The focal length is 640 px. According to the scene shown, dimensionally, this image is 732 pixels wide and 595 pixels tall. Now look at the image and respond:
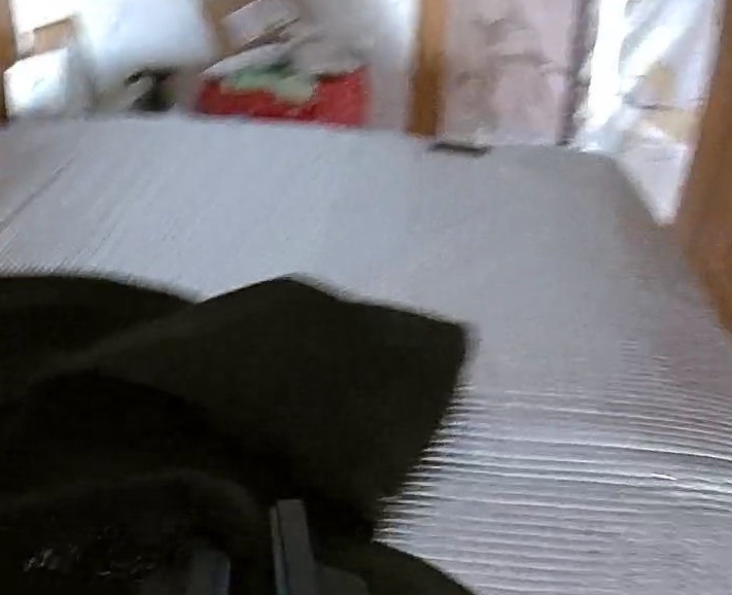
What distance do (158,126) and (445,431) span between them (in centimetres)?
42.4

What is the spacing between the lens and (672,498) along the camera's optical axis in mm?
235

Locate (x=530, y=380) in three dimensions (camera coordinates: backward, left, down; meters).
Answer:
(-0.290, -0.078, 0.038)

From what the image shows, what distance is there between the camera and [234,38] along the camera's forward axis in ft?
3.888

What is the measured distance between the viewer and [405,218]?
41.1 cm

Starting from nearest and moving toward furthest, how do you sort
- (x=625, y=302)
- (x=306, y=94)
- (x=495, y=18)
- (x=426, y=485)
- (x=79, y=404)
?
(x=79, y=404) → (x=426, y=485) → (x=625, y=302) → (x=306, y=94) → (x=495, y=18)

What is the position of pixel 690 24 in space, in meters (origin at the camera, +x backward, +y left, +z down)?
(-1.492, -0.940, -0.770)

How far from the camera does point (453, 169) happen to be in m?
0.490

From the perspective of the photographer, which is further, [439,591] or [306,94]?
[306,94]

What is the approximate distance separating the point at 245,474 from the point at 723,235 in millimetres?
1552

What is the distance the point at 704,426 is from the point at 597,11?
61.56 inches

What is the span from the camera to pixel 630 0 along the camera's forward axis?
4.851 feet

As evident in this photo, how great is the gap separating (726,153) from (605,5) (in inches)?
19.44

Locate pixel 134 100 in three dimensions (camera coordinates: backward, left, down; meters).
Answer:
(-1.360, 0.525, -0.473)

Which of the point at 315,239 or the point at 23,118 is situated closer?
the point at 315,239

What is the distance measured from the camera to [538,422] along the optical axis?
267 mm

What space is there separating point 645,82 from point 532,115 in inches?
14.17

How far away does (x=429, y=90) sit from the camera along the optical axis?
4.538 ft

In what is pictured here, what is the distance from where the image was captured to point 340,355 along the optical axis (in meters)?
0.230

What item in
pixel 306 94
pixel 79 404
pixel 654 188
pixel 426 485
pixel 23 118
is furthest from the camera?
pixel 654 188

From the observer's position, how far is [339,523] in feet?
0.648

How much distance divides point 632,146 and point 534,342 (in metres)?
1.659
